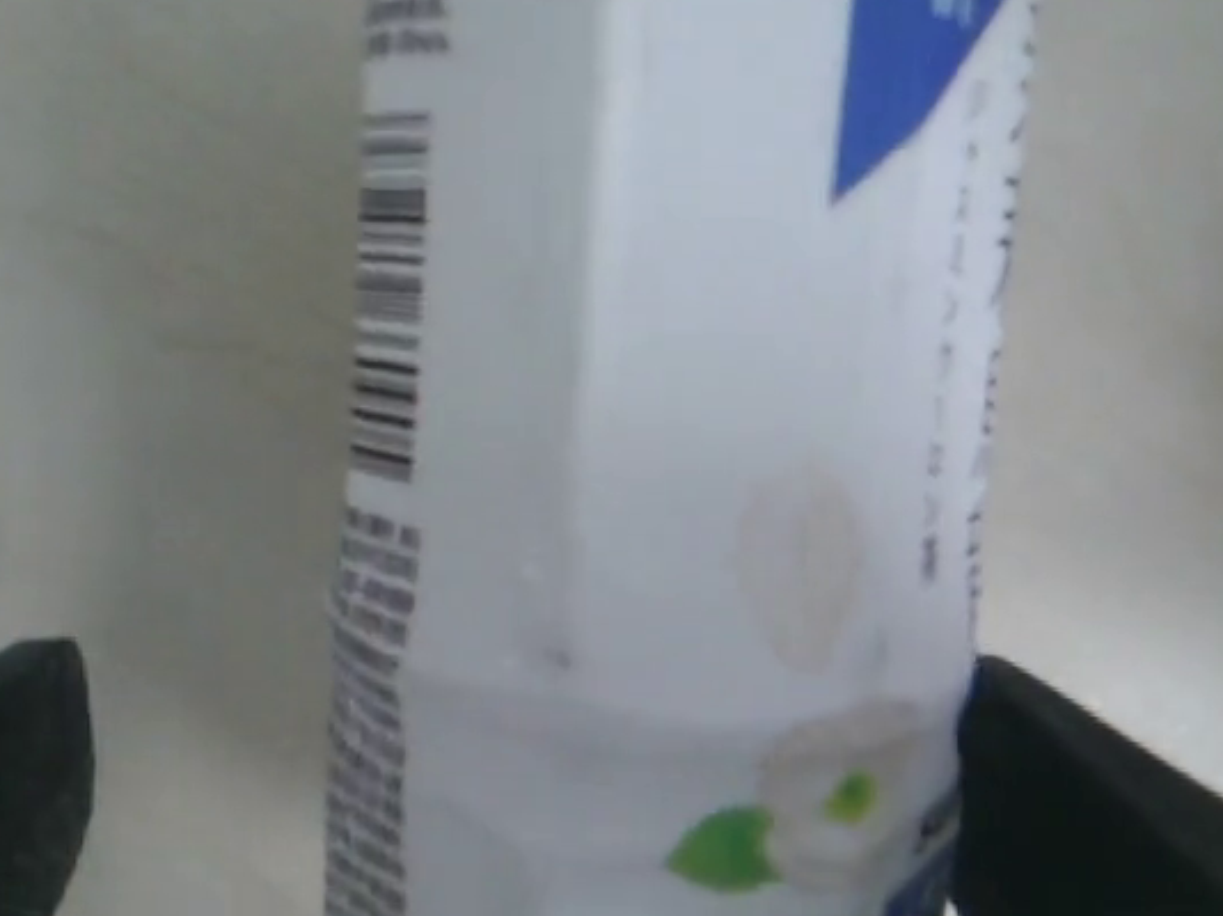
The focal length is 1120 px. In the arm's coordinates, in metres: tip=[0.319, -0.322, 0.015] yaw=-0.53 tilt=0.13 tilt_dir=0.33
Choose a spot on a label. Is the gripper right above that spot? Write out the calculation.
Label: at (656, 459)
Spot straight below the gripper: (529, 728)
Gap right in the image ≈ 0.007 m
Gap up in the image ≈ 0.038 m
Image right, in the arm's axes = (cos(yaw), sin(yaw)) = (cos(-0.53), sin(-0.53)) = (0.863, -0.506)
Image up, in the arm's axes = (-sin(yaw), cos(yaw)) = (0.506, 0.863)
Move = gap right · image right + gap up · image up = 0.007 · (0.863, -0.506) + 0.038 · (0.506, 0.863) = (0.025, 0.029) m
Goal = tip + move = (0.319, -0.322) + (0.025, 0.029) = (0.344, -0.293) m
Length of the move = √(0.025² + 0.029²) = 0.038 m
Lined up (within 0.02 m)? 0.038 ≥ 0.02, so no
